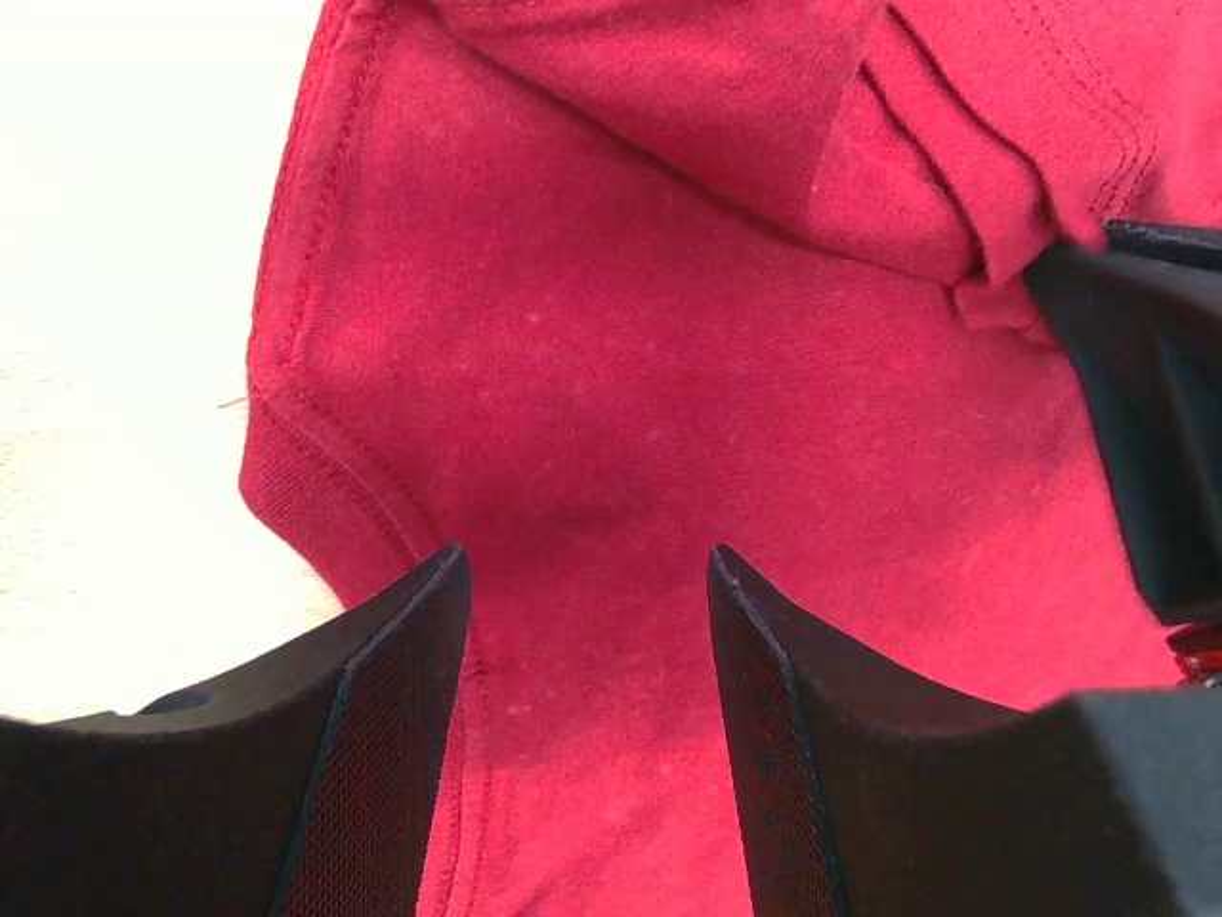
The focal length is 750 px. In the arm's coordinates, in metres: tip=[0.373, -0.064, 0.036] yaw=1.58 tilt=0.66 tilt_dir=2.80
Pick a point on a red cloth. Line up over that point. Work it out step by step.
Red cloth: at (631, 344)
Spot straight below the gripper: (564, 528)
Gap right in the image ≈ 0.015 m
Gap up in the image ≈ 0.041 m
Image right, in the arm's axes = (cos(yaw), sin(yaw)) = (cos(1.58), sin(1.58)) = (-0.009, 1.000)
Image up, in the arm's axes = (-sin(yaw), cos(yaw)) = (-1.000, -0.009)
Move = gap right * image right + gap up * image up = 0.015 * (-0.009, 1.000) + 0.041 * (-1.000, -0.009) = (-0.041, 0.015) m
Goal = tip + move = (0.373, -0.064) + (-0.041, 0.015) = (0.332, -0.049) m
Length of the move = sqrt((-0.041)^2 + 0.015^2) = 0.044 m
Already lined up (within 0.02 m)? 0.044 >= 0.02, so no
